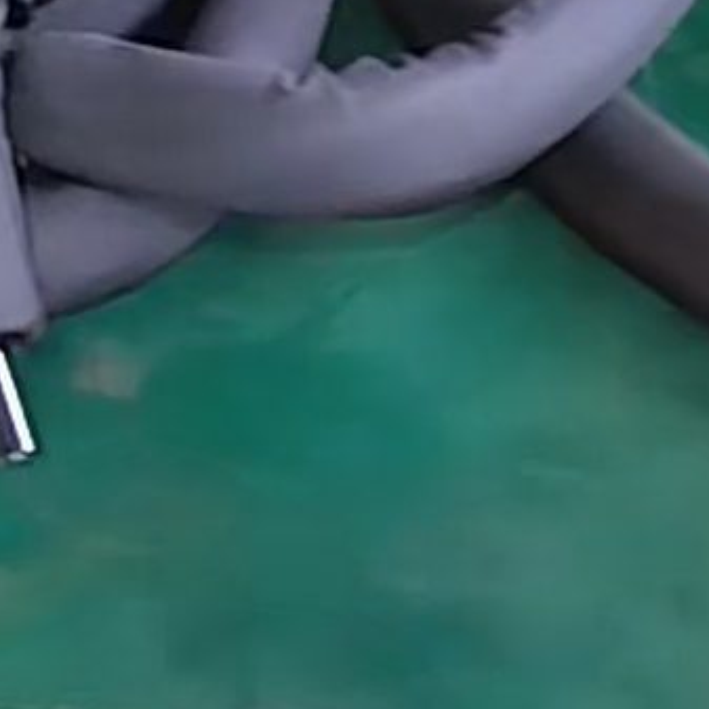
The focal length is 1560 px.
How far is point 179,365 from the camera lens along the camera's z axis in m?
0.51

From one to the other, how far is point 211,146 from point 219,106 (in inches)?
0.51

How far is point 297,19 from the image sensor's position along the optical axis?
57.6cm

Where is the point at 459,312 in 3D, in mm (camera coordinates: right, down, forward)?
(34, -14, 509)

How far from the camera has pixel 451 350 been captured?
0.50 metres

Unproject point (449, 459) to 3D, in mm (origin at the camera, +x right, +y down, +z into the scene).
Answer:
(29, 32, 477)

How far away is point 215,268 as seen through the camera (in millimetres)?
532

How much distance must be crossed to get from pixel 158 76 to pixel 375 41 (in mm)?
181

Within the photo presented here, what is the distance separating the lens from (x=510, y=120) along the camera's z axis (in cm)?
48.2

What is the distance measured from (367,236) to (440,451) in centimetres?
9.4

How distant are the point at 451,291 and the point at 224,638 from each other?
0.450 feet

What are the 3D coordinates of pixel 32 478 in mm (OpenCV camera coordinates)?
(-96, 37, 491)

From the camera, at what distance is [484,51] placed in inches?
18.54

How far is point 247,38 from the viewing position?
1.857 feet

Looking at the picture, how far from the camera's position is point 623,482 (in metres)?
0.46

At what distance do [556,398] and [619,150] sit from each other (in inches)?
3.29

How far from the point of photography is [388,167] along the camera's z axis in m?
0.47
